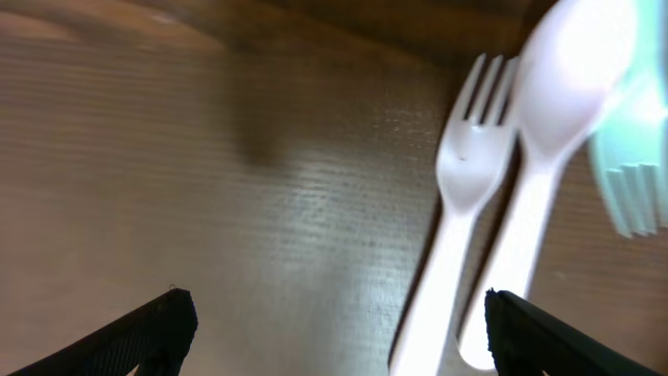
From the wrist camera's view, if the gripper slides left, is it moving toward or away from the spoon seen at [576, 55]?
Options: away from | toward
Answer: away from
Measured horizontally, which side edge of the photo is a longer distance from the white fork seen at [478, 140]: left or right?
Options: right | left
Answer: left
